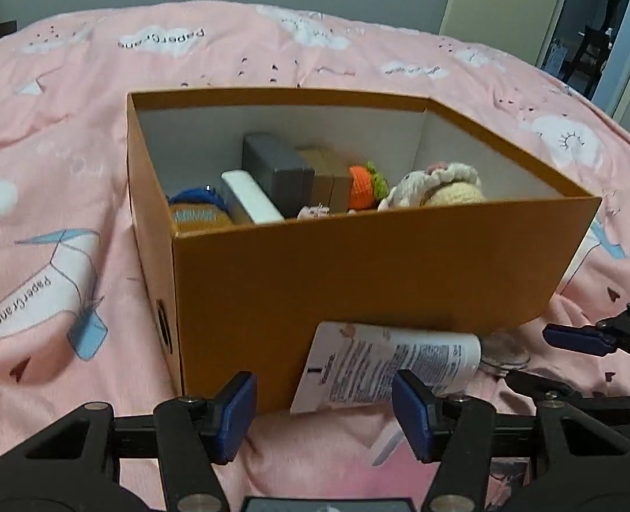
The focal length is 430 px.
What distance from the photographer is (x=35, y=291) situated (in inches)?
8.86

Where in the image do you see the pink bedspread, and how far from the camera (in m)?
[8, 181], 0.251 m

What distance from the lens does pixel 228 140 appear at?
34.6 cm

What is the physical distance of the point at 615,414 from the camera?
0.171m

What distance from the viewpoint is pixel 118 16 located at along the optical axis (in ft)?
2.415

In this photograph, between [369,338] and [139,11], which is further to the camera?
[139,11]

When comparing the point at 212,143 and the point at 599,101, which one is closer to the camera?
the point at 212,143

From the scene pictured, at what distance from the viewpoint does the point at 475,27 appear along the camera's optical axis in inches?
81.94

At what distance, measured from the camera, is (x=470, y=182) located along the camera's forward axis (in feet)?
1.105

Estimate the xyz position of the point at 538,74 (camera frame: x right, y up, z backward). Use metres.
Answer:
(0.674, 0.566, -1.105)

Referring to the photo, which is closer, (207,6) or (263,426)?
(263,426)

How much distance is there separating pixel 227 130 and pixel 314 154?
82 millimetres

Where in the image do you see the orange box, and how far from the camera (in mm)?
(360, 274), 188 mm

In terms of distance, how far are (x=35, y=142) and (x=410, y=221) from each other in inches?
12.50

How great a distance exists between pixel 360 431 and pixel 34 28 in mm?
1248

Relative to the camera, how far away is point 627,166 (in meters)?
0.581

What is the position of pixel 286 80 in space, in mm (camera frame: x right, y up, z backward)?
(-44, 267, -617)

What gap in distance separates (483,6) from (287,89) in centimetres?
229.1

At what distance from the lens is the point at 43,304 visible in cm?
22.2
